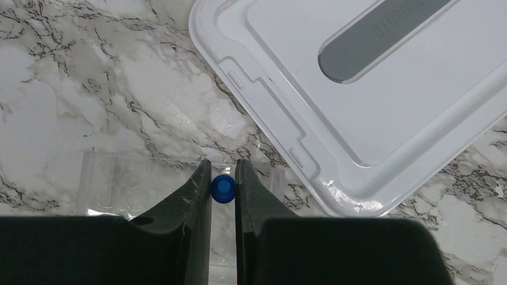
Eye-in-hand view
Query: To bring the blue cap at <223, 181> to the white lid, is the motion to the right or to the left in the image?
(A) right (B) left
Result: (A)
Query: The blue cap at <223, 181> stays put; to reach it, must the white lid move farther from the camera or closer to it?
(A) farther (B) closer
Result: (B)
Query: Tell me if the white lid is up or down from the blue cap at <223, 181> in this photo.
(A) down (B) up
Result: (B)
